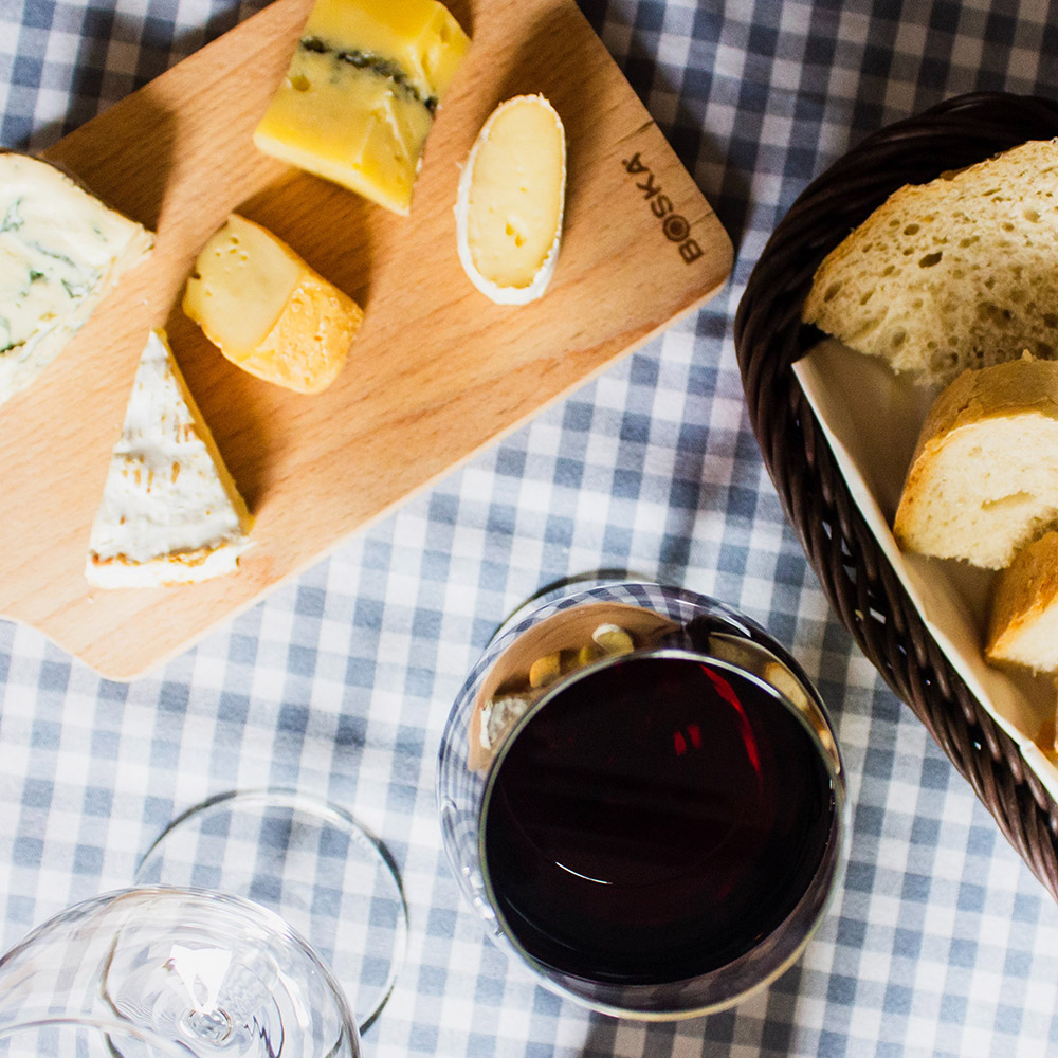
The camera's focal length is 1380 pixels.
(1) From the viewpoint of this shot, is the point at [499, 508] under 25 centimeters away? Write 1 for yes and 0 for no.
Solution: 0
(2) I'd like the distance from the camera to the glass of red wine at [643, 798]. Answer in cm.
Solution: 31.0 centimeters.
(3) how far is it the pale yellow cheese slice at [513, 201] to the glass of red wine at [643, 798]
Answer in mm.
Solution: 153 millimeters.
